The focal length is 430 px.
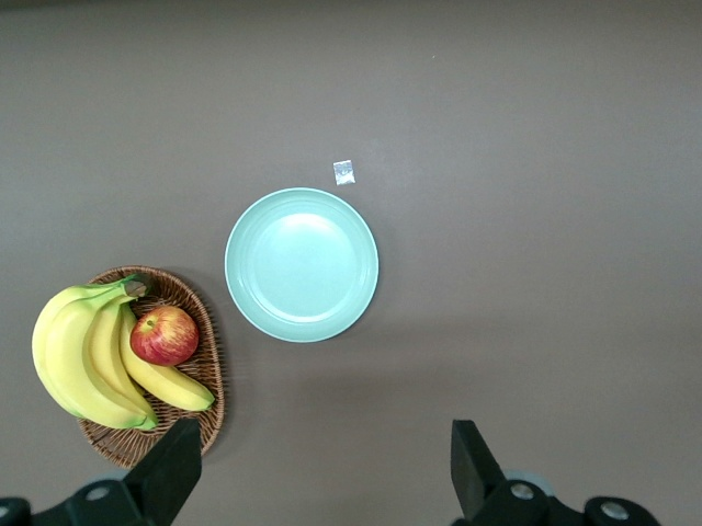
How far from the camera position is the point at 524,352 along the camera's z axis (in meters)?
0.56

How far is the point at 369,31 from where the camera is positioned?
54.1cm

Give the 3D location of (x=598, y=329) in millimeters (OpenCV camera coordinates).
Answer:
(318, 80, 550)

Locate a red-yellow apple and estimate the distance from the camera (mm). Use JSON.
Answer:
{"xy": [165, 335], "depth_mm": 513}

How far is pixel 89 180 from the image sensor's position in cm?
57.6

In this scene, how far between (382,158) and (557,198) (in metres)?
0.23

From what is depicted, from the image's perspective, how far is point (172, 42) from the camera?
0.56 metres

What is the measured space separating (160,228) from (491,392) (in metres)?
0.50

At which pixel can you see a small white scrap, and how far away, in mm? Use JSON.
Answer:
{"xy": [344, 171], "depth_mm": 555}

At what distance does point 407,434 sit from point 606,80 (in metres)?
0.52

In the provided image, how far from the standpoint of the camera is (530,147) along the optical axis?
0.54 metres

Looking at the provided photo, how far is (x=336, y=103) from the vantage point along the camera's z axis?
550 millimetres

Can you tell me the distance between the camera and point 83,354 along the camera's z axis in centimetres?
48.4

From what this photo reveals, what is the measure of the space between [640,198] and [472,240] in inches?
8.57

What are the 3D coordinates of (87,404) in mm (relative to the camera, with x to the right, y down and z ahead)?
(-309, 159, 487)

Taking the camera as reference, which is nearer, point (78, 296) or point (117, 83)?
point (78, 296)

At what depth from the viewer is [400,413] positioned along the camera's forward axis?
571 mm

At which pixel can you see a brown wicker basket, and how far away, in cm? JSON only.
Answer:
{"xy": [165, 289], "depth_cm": 56.2}

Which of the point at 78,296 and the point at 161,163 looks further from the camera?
the point at 161,163
